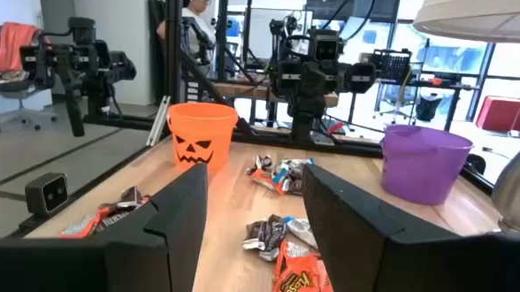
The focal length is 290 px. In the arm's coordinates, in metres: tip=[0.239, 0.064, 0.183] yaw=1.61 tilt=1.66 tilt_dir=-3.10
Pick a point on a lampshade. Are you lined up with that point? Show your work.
Lampshade: pixel (470, 11)
Where the gripper would land, going straight down: below the image
Error right in the image ≈ 0.154 m
Error up in the image ≈ 0.123 m
Image right, in the arm's axes = (cos(yaw), sin(yaw)) = (cos(1.61), sin(1.61)) = (-0.039, 0.999)
Image up, in the arm's axes = (-sin(yaw), cos(yaw)) = (-0.999, -0.039)
Move = error right × image right + error up × image up = 0.154 × (-0.039, 0.999) + 0.123 × (-0.999, -0.039) = (-0.129, 0.149) m
New position = tip + move = (0.239, 0.064) + (-0.129, 0.149) = (0.110, 0.213) m
Distance to move = √((-0.129)² + 0.149²) = 0.197 m
Lined up (within 0.02 m)? 0.197 ≥ 0.02, so no
